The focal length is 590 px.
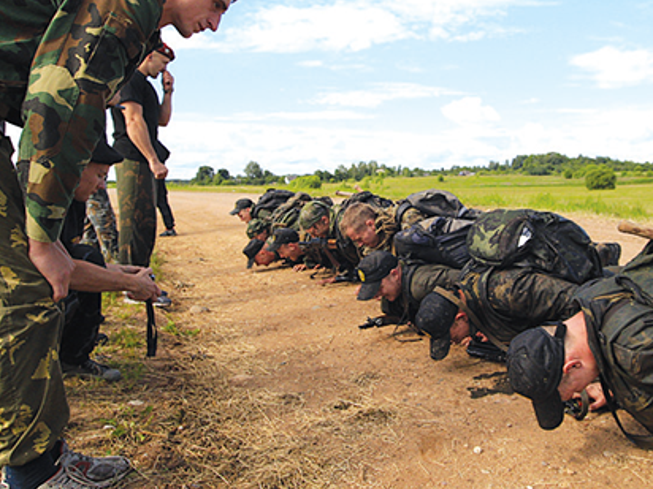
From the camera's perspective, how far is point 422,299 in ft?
15.9

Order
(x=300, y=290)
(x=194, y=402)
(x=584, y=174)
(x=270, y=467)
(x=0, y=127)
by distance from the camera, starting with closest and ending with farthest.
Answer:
(x=0, y=127) → (x=270, y=467) → (x=194, y=402) → (x=300, y=290) → (x=584, y=174)

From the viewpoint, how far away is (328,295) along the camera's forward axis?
6934mm

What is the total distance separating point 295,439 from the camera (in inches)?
133

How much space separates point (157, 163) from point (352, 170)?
18780 millimetres

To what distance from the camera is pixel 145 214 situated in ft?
17.8

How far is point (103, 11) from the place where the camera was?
2.20 meters

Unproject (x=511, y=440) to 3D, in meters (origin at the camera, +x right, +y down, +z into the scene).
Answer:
(1.02, 1.07, 3.20)

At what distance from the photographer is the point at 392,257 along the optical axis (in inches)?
210

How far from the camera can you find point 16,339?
2311 millimetres

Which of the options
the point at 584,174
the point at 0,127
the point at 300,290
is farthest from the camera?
the point at 584,174

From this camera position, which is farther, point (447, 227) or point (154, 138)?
point (154, 138)

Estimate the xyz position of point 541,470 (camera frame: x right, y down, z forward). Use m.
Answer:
(1.08, 1.12, 2.90)

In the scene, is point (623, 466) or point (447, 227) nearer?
point (623, 466)

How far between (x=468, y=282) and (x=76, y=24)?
3014 millimetres

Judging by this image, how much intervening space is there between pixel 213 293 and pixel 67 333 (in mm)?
3473

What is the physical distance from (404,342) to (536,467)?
7.16ft

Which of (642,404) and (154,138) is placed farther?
(154,138)

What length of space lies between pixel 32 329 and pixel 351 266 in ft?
18.4

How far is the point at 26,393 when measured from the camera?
2.34 metres

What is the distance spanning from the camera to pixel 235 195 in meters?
26.5

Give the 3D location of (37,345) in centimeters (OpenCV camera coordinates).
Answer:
(-104, 36, 236)

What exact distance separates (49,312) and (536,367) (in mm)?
2060
